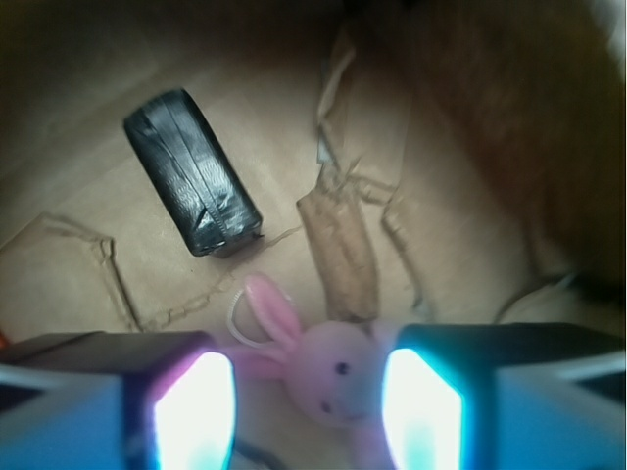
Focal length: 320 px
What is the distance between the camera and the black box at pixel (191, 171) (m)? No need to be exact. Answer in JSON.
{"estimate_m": 0.11}

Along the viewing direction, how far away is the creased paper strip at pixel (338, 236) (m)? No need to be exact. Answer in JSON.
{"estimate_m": 0.13}

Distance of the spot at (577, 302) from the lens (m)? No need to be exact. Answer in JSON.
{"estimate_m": 0.12}

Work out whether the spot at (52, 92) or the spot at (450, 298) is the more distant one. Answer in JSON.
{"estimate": "spot at (450, 298)"}

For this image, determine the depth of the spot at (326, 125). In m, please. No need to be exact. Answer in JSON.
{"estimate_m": 0.14}

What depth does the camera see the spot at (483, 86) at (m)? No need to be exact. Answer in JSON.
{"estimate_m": 0.13}

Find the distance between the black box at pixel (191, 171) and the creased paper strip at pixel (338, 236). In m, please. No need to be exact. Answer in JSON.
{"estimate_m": 0.06}

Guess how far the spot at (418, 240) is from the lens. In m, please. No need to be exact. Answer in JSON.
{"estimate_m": 0.14}

